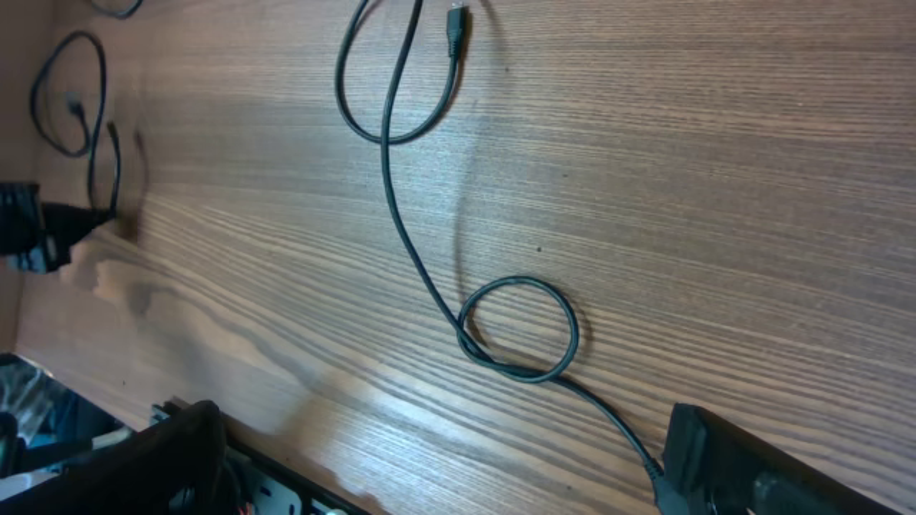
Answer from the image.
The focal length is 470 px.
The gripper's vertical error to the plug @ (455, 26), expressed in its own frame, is 0.09 meters up.
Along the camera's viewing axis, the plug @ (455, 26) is 0.37 meters out.
